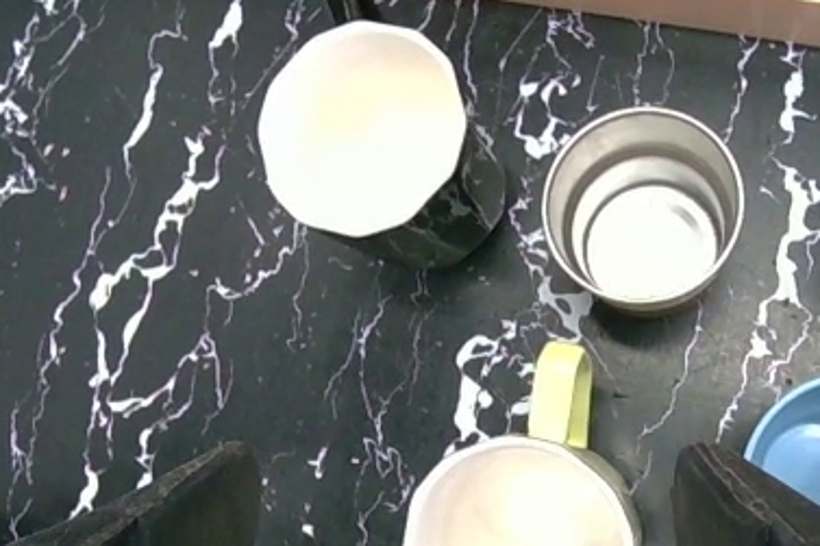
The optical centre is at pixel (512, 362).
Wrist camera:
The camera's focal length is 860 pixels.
Q: Tell me the x, y, z offset in centimeters from the gripper's fingertips to the black mug, along camera axes x right, y up, z backward.
A: (-4.5, 9.7, -17.7)
